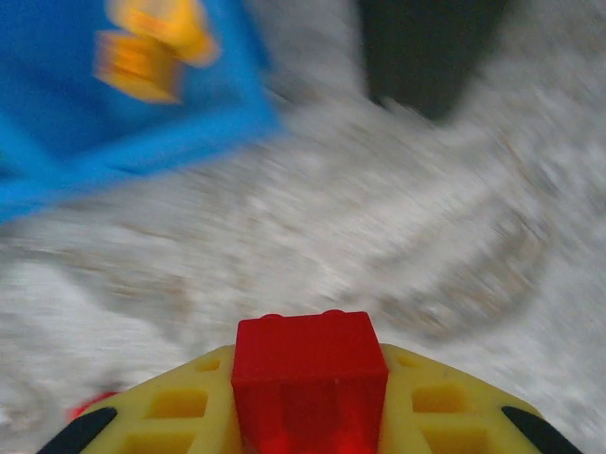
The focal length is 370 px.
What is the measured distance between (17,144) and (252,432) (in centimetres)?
23.3

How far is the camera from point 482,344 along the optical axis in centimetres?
23.8

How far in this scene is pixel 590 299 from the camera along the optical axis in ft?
0.74

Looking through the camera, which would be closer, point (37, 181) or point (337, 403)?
point (337, 403)

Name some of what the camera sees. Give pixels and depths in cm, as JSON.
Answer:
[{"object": "red lego", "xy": [308, 374], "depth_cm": 6.9}]

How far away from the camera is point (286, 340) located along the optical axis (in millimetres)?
78

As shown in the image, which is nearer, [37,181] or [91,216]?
[37,181]

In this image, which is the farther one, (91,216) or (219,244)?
(91,216)

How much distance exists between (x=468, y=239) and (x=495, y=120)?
0.08 meters

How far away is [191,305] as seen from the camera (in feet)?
0.92

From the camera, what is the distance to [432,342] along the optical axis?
0.801 feet

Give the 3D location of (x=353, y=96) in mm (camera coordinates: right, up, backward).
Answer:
(35, 93, -263)

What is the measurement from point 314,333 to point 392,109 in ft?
0.63

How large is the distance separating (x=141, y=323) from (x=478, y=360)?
245 mm

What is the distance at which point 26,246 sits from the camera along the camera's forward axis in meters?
0.31

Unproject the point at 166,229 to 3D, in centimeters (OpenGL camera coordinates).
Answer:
(-10.8, -0.1, -28.7)

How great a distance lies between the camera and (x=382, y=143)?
10.14 inches

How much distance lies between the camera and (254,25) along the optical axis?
276 millimetres
